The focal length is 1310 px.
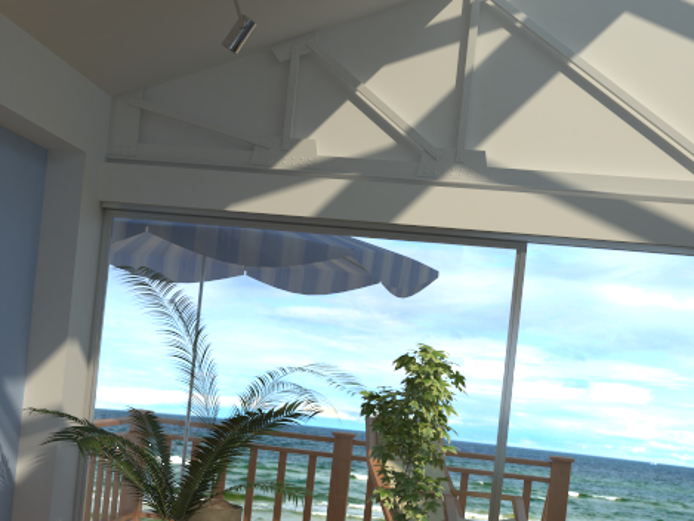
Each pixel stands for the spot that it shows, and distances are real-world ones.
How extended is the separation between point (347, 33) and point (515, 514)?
2964mm

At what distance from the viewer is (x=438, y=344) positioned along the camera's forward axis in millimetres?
6705

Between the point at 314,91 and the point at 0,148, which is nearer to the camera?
the point at 0,148

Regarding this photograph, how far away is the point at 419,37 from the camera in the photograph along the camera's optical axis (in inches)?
269

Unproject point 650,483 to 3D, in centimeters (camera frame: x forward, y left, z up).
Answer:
(1291, -291, -216)

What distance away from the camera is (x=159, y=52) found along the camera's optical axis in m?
6.41

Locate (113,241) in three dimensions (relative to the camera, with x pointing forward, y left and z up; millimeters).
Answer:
(6924, 1242, 101)

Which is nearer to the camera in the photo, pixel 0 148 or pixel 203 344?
pixel 0 148

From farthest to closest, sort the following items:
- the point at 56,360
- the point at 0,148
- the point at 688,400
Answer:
the point at 688,400 > the point at 56,360 > the point at 0,148

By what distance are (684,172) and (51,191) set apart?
3115 millimetres

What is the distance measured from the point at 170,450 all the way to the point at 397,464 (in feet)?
3.88

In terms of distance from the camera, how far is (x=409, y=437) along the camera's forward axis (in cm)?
590

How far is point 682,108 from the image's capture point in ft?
21.9

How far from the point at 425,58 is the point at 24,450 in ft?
9.30

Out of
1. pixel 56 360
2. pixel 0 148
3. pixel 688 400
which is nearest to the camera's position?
pixel 0 148

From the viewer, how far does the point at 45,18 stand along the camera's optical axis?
550 centimetres

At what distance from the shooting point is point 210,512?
6743mm

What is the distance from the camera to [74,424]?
264 inches

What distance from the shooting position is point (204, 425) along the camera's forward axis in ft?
22.3

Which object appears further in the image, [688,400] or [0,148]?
[688,400]

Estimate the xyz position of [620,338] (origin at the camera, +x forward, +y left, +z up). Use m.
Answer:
(13.07, -2.64, -0.77)

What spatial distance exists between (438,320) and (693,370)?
6.88m

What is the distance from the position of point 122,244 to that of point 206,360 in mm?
767
